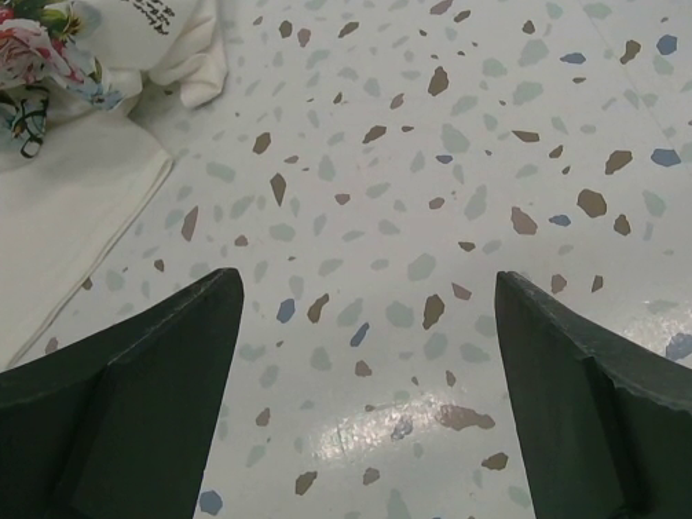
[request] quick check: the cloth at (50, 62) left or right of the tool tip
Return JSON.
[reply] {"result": "left"}
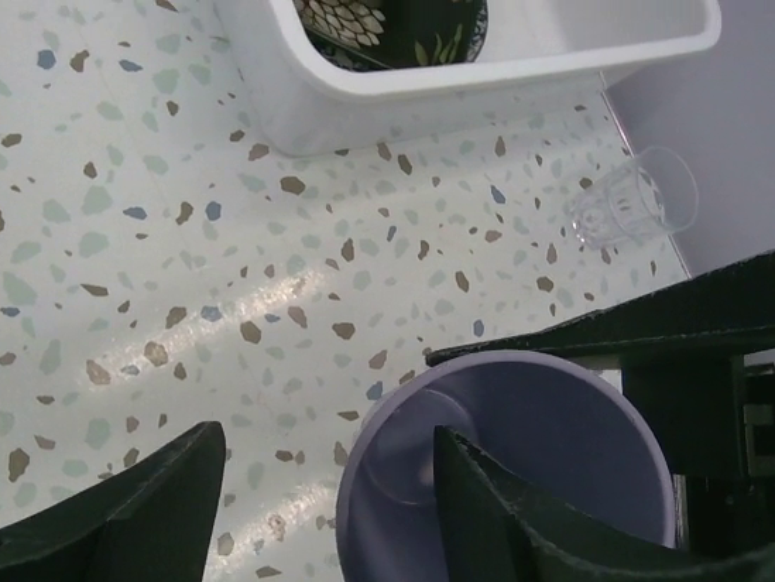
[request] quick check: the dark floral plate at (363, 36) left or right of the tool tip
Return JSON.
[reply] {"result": "right"}
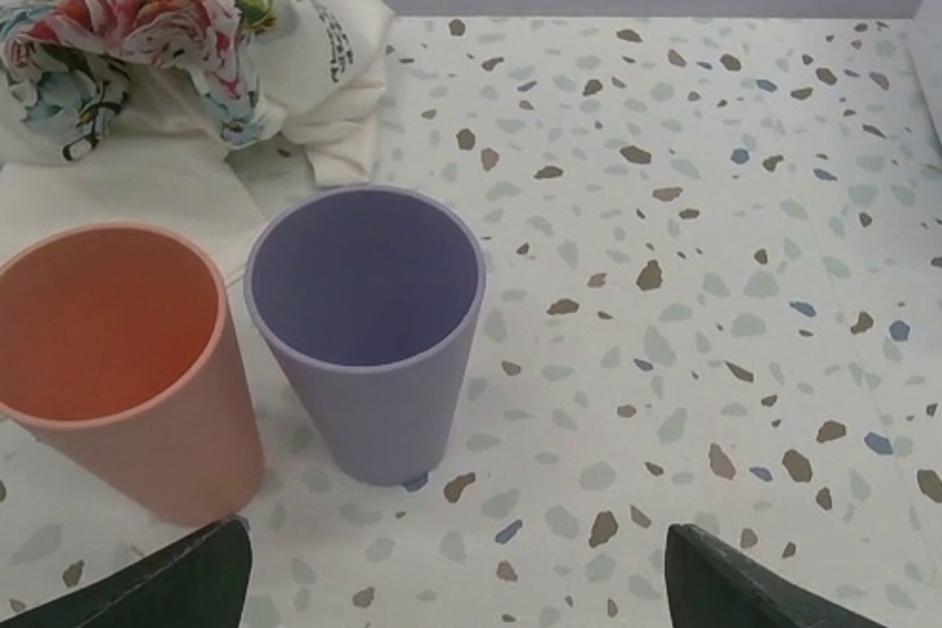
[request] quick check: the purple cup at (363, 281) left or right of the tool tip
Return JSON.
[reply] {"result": "left"}
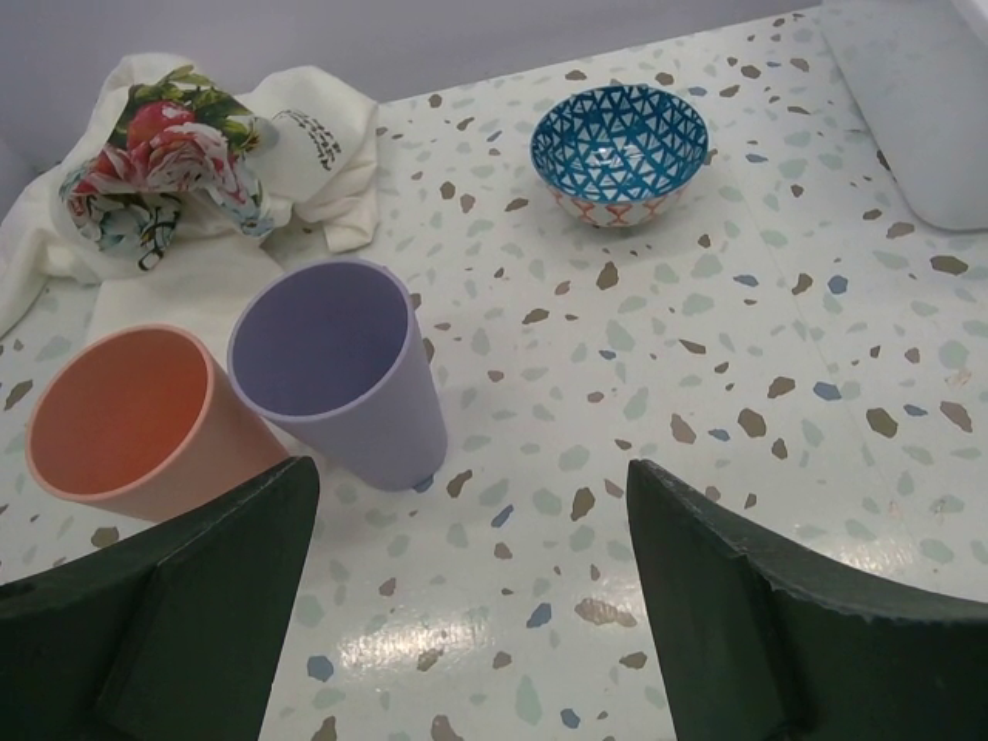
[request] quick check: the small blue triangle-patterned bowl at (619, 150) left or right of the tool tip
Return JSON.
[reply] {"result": "right"}
